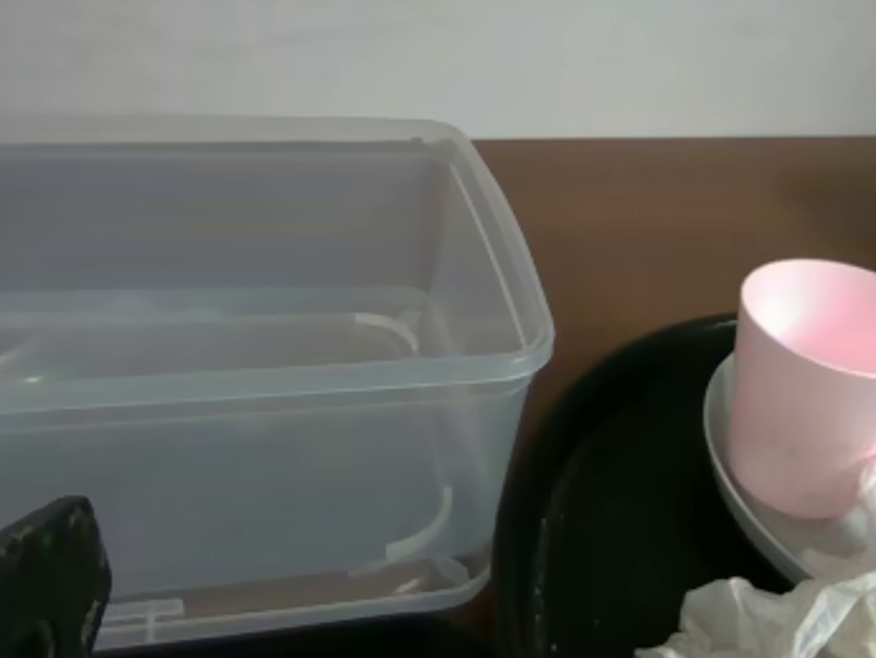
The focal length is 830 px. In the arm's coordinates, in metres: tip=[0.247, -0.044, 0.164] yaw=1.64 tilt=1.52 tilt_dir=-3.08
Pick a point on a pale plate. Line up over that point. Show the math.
Pale plate: at (790, 539)
Where the gripper would land: below the image
Offset right in the image: about 0.127 m
Offset up in the image: about 0.156 m
Image right, in the arm's axes = (cos(yaw), sin(yaw)) = (cos(1.64), sin(1.64)) = (-0.069, 0.998)
Image up, in the arm's axes = (-sin(yaw), cos(yaw)) = (-0.998, -0.069)
Move = offset right * image right + offset up * image up = 0.127 * (-0.069, 0.998) + 0.156 * (-0.998, -0.069) = (-0.164, 0.116) m
Target = tip + move = (0.247, -0.044) + (-0.164, 0.116) = (0.083, 0.072) m
Length of the move = sqrt((-0.164)^2 + 0.116^2) = 0.201 m
Lined up before the move (within 0.02 m)? 0.201 >= 0.02, so no
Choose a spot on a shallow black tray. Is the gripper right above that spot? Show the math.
Shallow black tray: at (620, 534)
Where the gripper would land: below the image
Offset right in the image: about 0.062 m
Offset up in the image: about 0.159 m
Image right, in the arm's axes = (cos(yaw), sin(yaw)) = (cos(1.64), sin(1.64)) = (-0.069, 0.998)
Image up, in the arm's axes = (-sin(yaw), cos(yaw)) = (-0.998, -0.069)
Move = offset right * image right + offset up * image up = 0.062 * (-0.069, 0.998) + 0.159 * (-0.998, -0.069) = (-0.163, 0.051) m
Target = tip + move = (0.247, -0.044) + (-0.163, 0.051) = (0.084, 0.007) m
Length of the move = sqrt((-0.163)^2 + 0.051^2) = 0.171 m
Lined up (within 0.02 m)? 0.171 >= 0.02, so no
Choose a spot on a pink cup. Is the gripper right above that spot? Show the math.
Pink cup: at (846, 344)
Where the gripper would land: below the image
Offset right in the image: about 0.152 m
Offset up in the image: about 0.212 m
Image right, in the arm's axes = (cos(yaw), sin(yaw)) = (cos(1.64), sin(1.64)) = (-0.069, 0.998)
Image up, in the arm's axes = (-sin(yaw), cos(yaw)) = (-0.998, -0.069)
Move = offset right * image right + offset up * image up = 0.152 * (-0.069, 0.998) + 0.212 * (-0.998, -0.069) = (-0.222, 0.137) m
Target = tip + move = (0.247, -0.044) + (-0.222, 0.137) = (0.025, 0.093) m
Length of the move = sqrt((-0.222)^2 + 0.137^2) = 0.261 m
Lined up (within 0.02 m)? 0.261 >= 0.02, so no
